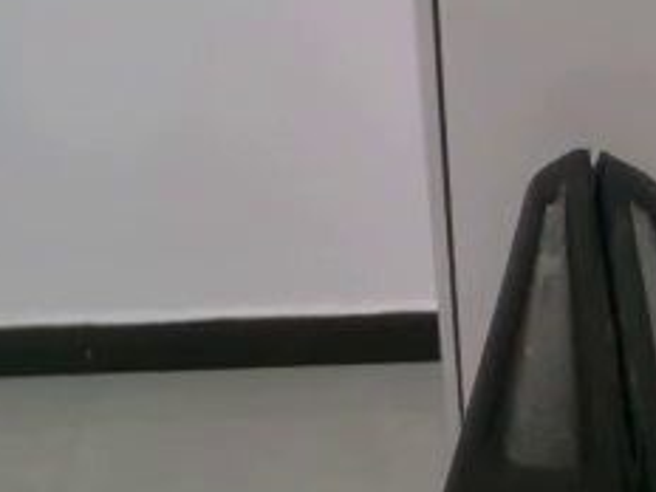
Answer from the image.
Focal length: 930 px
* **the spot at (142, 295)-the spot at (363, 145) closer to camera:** the spot at (363, 145)
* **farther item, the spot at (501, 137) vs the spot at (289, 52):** the spot at (289, 52)
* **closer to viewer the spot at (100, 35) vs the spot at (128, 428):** the spot at (100, 35)
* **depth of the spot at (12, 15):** 76.6 cm
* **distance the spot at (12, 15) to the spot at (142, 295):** 29.2 cm
